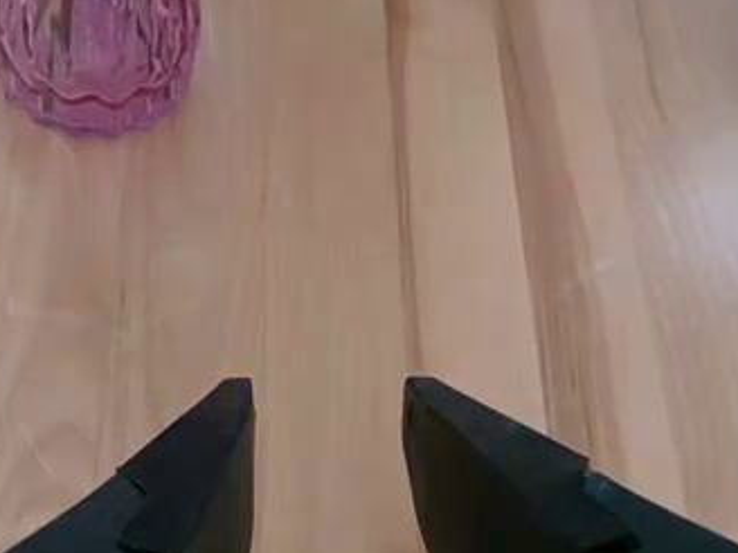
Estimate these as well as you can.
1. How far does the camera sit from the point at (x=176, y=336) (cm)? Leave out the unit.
22.0
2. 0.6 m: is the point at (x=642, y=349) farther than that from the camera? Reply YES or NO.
NO
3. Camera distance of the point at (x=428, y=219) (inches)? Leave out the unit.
10.6
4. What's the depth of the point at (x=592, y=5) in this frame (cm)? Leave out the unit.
34.4
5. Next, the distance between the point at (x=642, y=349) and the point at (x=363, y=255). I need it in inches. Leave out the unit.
4.2
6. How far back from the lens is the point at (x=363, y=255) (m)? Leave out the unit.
0.253
